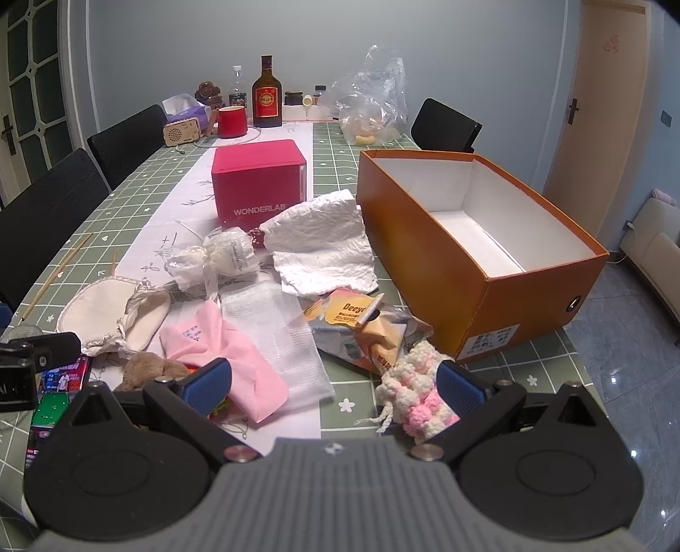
how far between the spot at x=436, y=28 and the spot at x=500, y=66
Give it in centimeters. about 32.8 centimeters
Please tell me the depth of the spot at x=420, y=51 as seen from the camera. Give it in centimeters. about 93.4 centimeters
Camera-to-spot at x=436, y=28 range (centimeters)? about 86.5 centimeters
